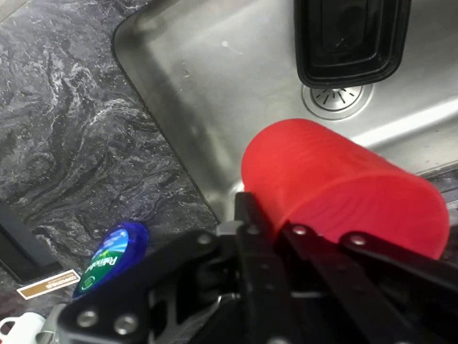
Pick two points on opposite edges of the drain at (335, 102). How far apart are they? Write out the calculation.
Physical size ≈ 10.8 cm
Edges: (305, 103), (367, 102)
Apparent size = √((367 − 305)² + (103 − 102)²) = 62 px
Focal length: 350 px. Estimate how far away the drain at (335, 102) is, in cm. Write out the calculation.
Depth = focal length × physical size ÷ apparent size = 350 × 10.8 ÷ 62 = 61.0 cm
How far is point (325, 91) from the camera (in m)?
0.625
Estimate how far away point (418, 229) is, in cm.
16.2
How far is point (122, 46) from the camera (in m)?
0.533
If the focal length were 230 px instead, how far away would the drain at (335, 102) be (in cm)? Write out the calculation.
Depth = focal length × physical size ÷ apparent size = 230 × 10.8 ÷ 62 = 40.1 cm
